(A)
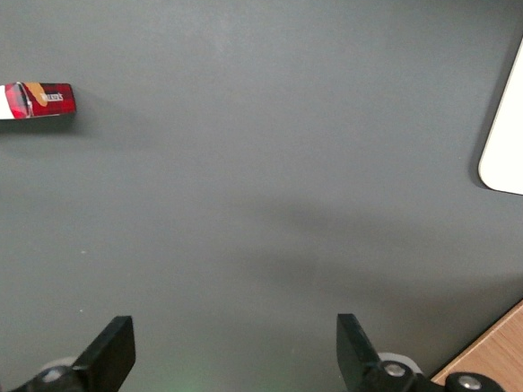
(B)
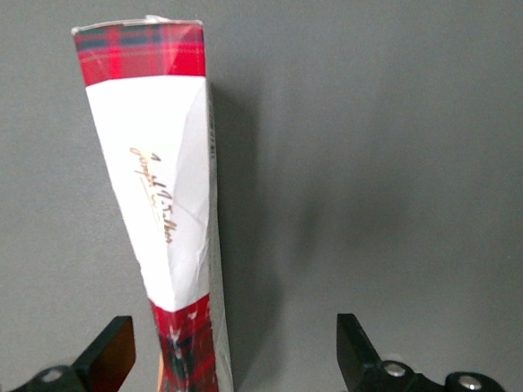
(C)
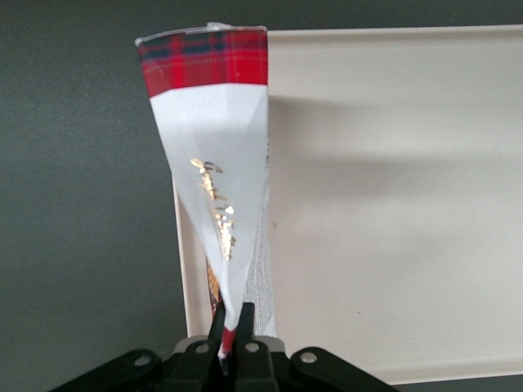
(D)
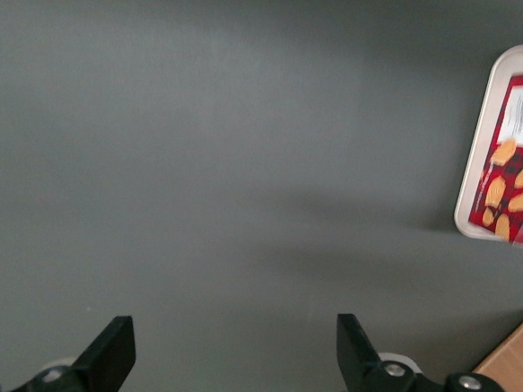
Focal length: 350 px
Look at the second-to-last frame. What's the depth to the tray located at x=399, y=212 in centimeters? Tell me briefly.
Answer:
Roughly 26.5 centimetres.
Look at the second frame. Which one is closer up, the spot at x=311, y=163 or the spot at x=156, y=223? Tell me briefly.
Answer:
Closer: the spot at x=156, y=223
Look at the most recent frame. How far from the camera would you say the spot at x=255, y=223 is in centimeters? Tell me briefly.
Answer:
About 54.9 centimetres from the camera.
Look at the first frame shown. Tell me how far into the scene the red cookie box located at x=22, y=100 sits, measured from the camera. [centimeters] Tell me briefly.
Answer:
The camera is 41.1 centimetres from the red cookie box located at x=22, y=100.
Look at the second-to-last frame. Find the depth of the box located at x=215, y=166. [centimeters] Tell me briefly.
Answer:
That's 12.5 centimetres.
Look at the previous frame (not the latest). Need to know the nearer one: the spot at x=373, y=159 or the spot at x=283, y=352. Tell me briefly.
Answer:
The spot at x=283, y=352.
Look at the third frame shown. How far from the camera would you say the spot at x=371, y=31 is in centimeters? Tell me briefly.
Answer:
It's 24.1 centimetres away.
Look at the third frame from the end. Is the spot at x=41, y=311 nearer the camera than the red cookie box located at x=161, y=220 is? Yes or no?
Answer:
no
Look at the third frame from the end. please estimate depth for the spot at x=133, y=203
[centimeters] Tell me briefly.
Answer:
The spot at x=133, y=203 sits about 11.6 centimetres away.
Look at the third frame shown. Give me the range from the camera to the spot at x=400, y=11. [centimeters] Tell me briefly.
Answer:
About 24.1 centimetres.
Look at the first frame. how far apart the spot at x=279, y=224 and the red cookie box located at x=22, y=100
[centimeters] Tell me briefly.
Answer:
Close to 37.0 centimetres.
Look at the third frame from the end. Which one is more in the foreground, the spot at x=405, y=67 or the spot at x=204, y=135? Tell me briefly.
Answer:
Should be the spot at x=204, y=135.
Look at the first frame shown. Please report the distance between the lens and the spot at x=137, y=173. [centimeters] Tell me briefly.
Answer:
It's roughly 52.7 centimetres from the lens.
